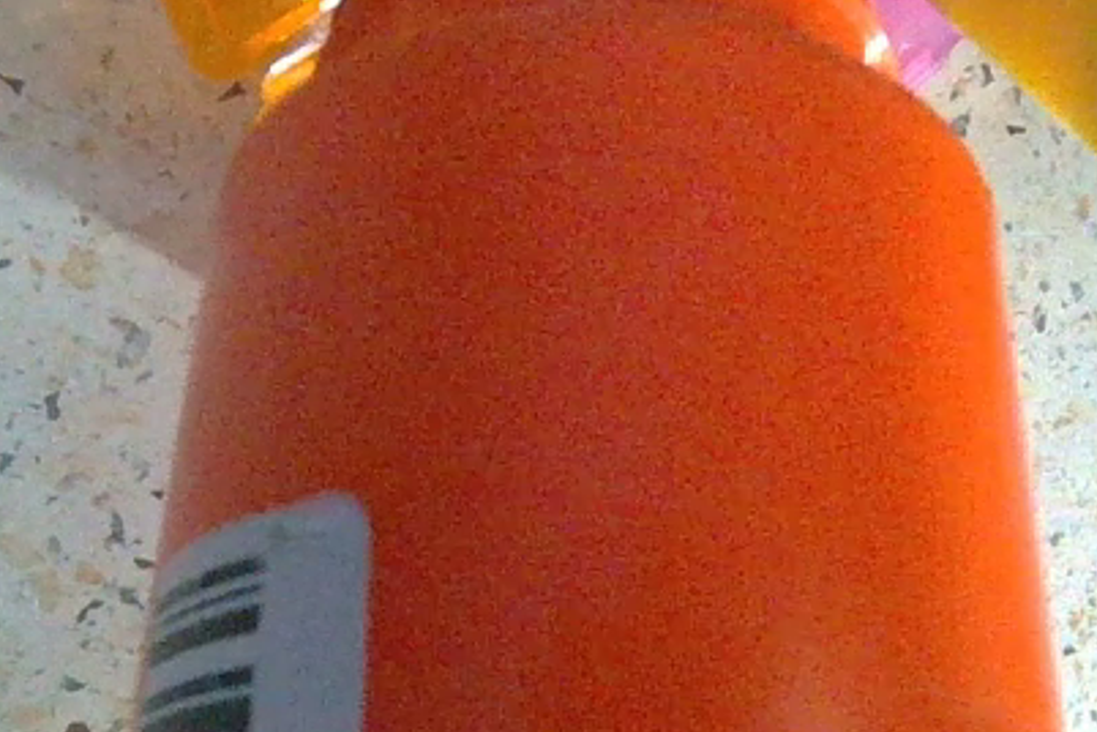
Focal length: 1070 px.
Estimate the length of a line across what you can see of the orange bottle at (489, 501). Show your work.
Real span ≈ 4.6 cm
Edges: (170, 501), (1027, 501)
Apparent span = 1027 − 170 = 857 px
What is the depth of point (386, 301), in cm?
5.0
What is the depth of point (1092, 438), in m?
0.178
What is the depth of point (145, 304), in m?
0.112
